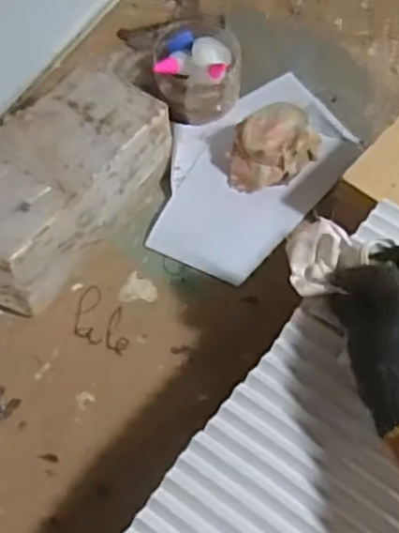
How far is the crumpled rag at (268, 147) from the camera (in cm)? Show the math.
Edges: (232, 147), (319, 147)
Real span ≈ 8.9 cm
Span in pixels = 319 - 232 = 87 px
Focal length ≈ 690 px
Distance = focal length · real span / span in pixels = 690 · 8.9 / 87 = 70.6 cm
